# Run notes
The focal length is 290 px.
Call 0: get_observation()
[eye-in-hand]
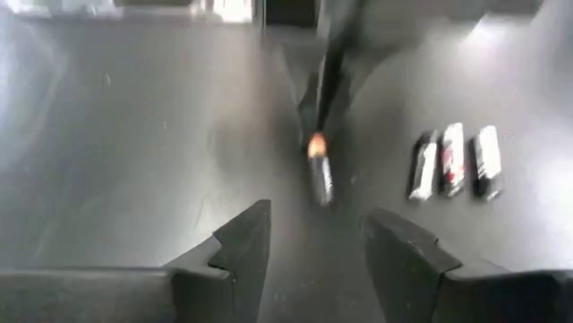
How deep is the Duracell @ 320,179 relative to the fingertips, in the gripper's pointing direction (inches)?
2.9 in
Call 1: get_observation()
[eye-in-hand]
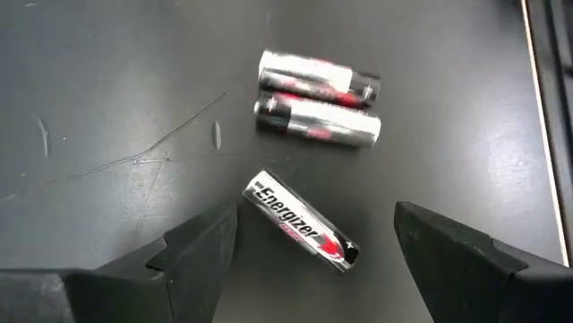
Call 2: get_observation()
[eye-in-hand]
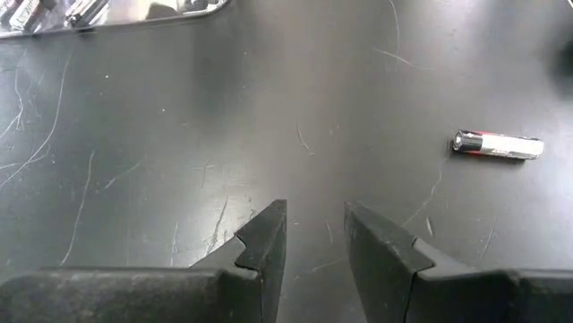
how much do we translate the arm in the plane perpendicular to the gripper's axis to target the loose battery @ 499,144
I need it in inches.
right by 5.1 in and up by 0.1 in
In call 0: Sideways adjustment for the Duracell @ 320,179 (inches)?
right by 0.4 in
